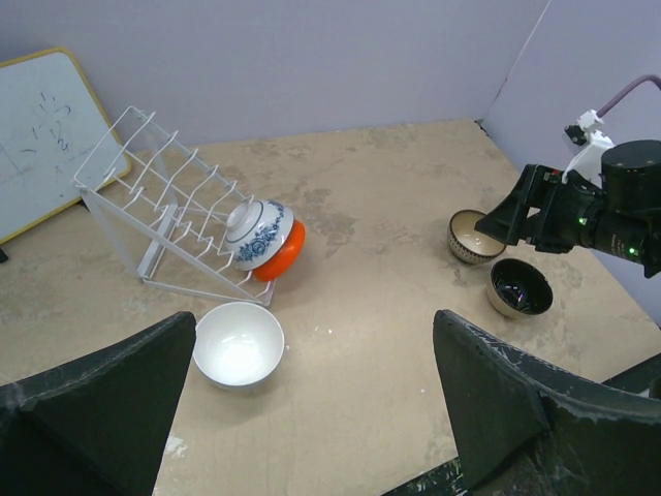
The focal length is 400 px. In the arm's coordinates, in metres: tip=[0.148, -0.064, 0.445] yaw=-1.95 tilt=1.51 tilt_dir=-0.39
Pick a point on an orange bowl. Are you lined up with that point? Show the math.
Orange bowl: pixel (283, 258)
Where the gripper would land, going straight down: (256, 493)
Offset right in the image ≈ 0.002 m
Offset up in the image ≈ 0.281 m
Image right, in the arm's axes = (cos(yaw), sin(yaw)) = (cos(-1.95), sin(-1.95)) = (-0.370, -0.929)
Image up, in the arm's axes = (-sin(yaw), cos(yaw)) = (0.929, -0.370)
Move = offset right × image right + offset up × image up = 0.002 × (-0.370, -0.929) + 0.281 × (0.929, -0.370) = (0.260, -0.106) m
New position = tip + move = (0.148, -0.064) + (0.260, -0.106) = (0.408, -0.170) m
Distance to move = √(0.260² + (-0.106)²) = 0.281 m
Lined up (within 0.02 m)? 0.281 ≥ 0.02, so no
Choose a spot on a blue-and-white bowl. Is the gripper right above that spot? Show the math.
Blue-and-white bowl: pixel (260, 224)
Where the gripper would land, going straight down: (256, 493)
Offset right in the image ≈ -0.035 m
Offset up in the image ≈ 0.307 m
Image right, in the arm's axes = (cos(yaw), sin(yaw)) = (cos(-1.95), sin(-1.95)) = (-0.370, -0.929)
Image up, in the arm's axes = (-sin(yaw), cos(yaw)) = (0.929, -0.370)
Move = offset right × image right + offset up × image up = -0.035 × (-0.370, -0.929) + 0.307 × (0.929, -0.370) = (0.298, -0.081) m
New position = tip + move = (0.148, -0.064) + (0.298, -0.081) = (0.446, -0.145) m
Distance to move = √(0.298² + (-0.081)²) = 0.309 m
Lined up (within 0.02 m)? 0.309 ≥ 0.02, so no
